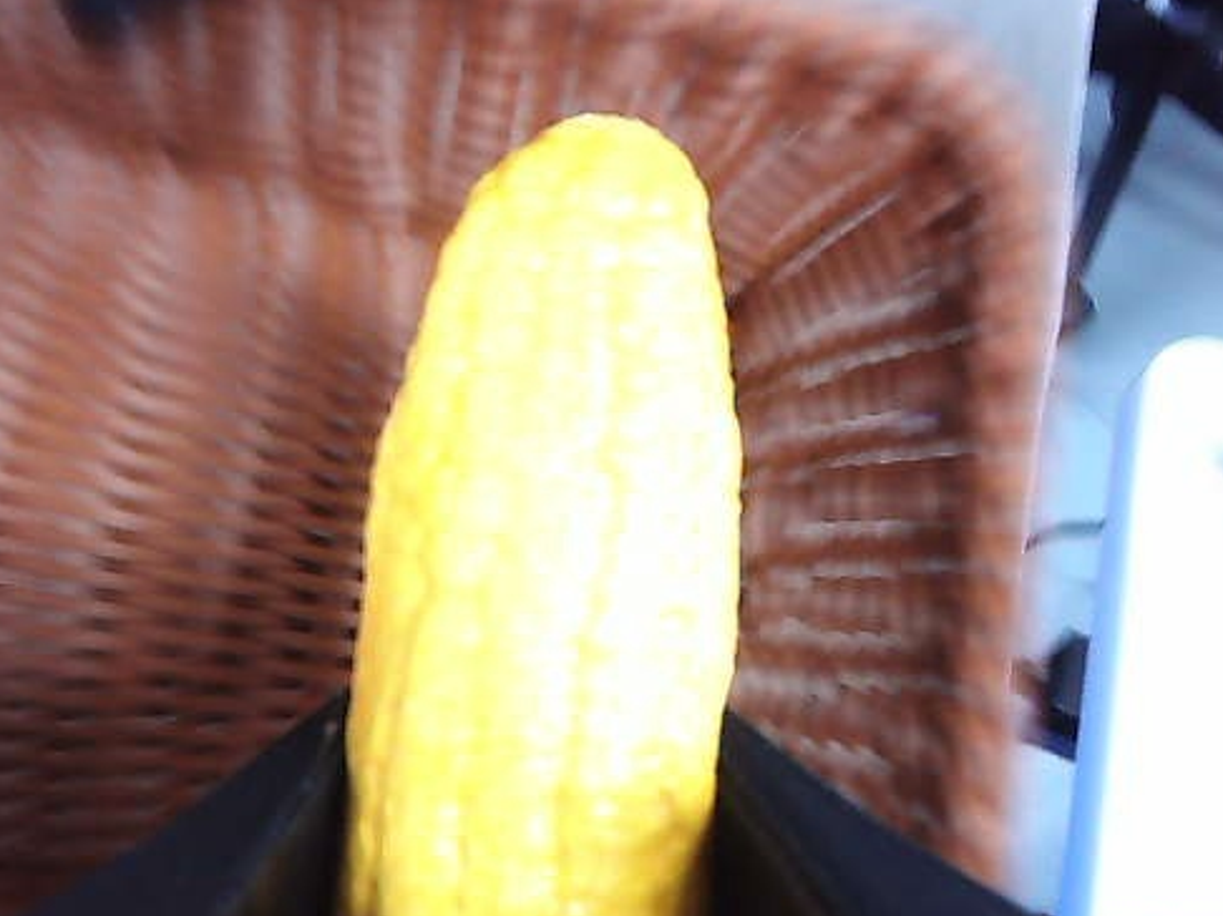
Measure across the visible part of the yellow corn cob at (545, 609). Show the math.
Real size ≈ 3.6 cm
Opposite edges: (361, 598), (738, 621)
Size in pixels = √((738 − 361)² + (621 − 598)²) = 378 px
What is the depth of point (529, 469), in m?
0.102
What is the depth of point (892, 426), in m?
0.200
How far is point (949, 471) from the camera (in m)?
0.189
